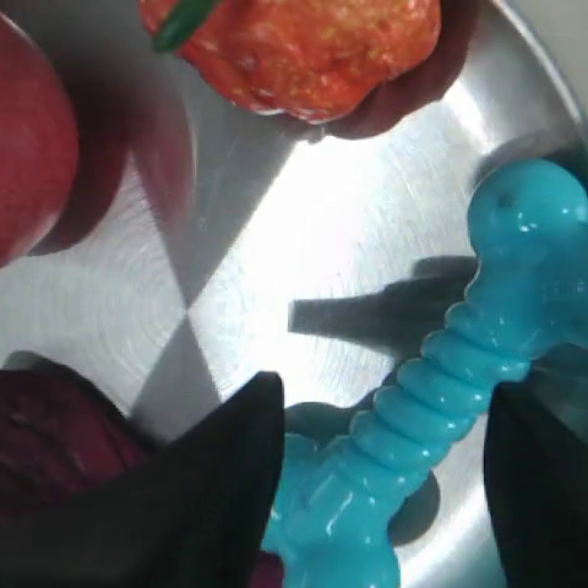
Depth aside, aligning with the plate @ (x=266, y=245) needs a move of 3.4cm left and 1.5cm up.
The off-center distance of the bone @ (x=473, y=355) from the gripper centerline is 2.3cm right.
Counting only the direction the gripper points, the plate @ (x=266, y=245) is ahead of the jaw tips by 7.7cm.
